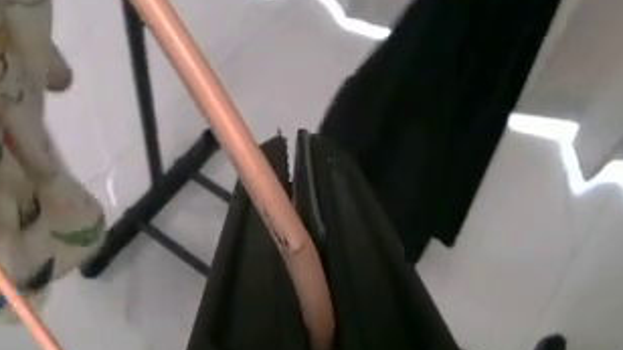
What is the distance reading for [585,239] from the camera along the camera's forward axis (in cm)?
130.0

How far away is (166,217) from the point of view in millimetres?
1232

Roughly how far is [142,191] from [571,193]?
0.85 metres

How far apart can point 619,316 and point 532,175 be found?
1.013ft

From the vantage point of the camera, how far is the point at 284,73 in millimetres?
1445

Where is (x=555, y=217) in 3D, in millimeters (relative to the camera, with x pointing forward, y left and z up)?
(1322, -468, -82)

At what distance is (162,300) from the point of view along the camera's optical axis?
114.7cm

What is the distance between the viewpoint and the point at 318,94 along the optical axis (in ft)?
4.67

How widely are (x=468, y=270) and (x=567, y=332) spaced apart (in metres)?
0.20

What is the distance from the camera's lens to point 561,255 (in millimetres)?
1281

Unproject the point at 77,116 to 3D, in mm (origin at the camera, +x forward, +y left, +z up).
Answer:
(1311, 483, 122)

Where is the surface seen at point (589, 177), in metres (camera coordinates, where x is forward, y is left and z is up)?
(1.364, -0.550, -0.004)

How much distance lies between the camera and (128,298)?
3.736 feet

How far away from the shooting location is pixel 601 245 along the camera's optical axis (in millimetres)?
1294

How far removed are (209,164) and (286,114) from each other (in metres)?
0.21

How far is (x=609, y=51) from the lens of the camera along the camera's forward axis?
124.1 cm

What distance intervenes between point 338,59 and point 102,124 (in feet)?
1.76
